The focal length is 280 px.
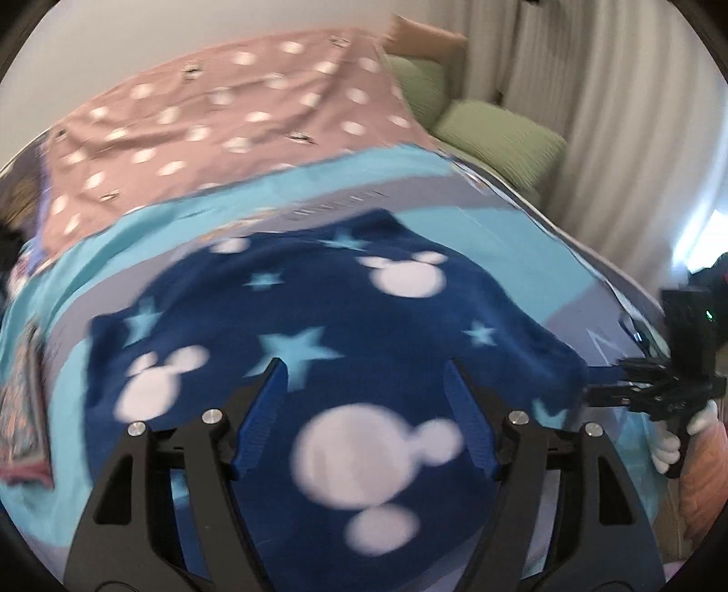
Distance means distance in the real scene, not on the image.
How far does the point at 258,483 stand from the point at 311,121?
965mm

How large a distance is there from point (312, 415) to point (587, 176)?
51.73 inches

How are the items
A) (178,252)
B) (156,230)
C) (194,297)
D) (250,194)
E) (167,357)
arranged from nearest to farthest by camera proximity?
(167,357), (194,297), (178,252), (156,230), (250,194)

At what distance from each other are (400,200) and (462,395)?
404 mm

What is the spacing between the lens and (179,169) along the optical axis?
583 millimetres

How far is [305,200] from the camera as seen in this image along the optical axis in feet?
1.522

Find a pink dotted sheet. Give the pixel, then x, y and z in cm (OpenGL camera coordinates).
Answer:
(228, 123), at (-44.2, 53.8, -71.4)

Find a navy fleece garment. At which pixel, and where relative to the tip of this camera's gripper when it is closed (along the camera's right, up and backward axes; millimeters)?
(346,319), offset (-14, 12, -84)

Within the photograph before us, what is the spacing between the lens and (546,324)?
27.8cm

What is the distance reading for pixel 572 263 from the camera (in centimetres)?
45.9

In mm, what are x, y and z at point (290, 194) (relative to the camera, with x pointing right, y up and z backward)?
(-172, 223, -617)

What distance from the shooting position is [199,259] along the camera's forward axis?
262 mm

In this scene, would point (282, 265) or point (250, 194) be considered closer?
point (282, 265)

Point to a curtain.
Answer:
[614, 114]

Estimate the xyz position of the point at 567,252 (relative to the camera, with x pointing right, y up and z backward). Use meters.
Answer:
(0.447, 0.083, -0.494)

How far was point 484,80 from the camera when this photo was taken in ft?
3.295

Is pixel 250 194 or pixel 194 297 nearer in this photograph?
pixel 194 297

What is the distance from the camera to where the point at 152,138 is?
2.019 ft

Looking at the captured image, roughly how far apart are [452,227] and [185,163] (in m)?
0.699

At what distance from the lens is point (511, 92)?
3.003 feet
